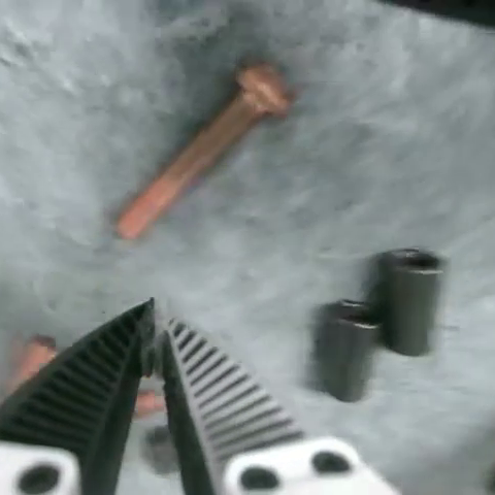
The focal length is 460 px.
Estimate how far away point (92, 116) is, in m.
0.156
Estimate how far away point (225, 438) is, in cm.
8.3
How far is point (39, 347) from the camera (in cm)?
19.7
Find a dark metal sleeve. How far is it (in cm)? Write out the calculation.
Location: (410, 272)
Endpoints: (403, 353), (414, 249)
Size in the image = √((414 − 403)² + (353 − 249)²) = 105 px
Actual size ≈ 4.0 cm
Distance from the camera = focal length × actual size / size in the image = 460 × 4.0 / 105 = 17.5 cm
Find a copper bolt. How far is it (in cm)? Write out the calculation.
Location: (262, 95)
Endpoints: (134, 200), (281, 78)
Size in the image = √((281 − 134)² + (200 − 78)²) = 191 px
Actual size ≈ 6.3 cm
Distance from the camera = focal length × actual size / size in the image = 460 × 6.3 / 191 = 15.2 cm
